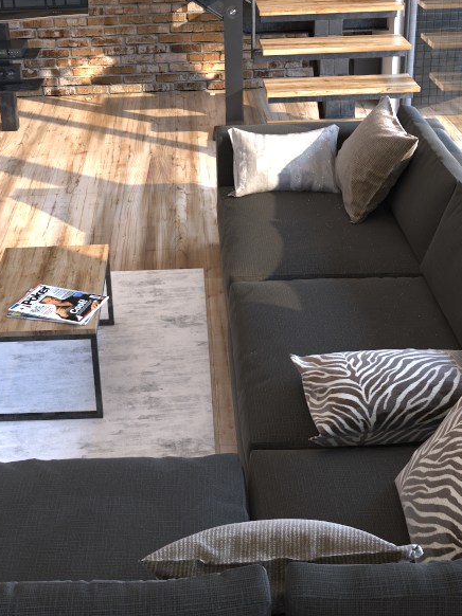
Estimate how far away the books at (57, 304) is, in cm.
317.7
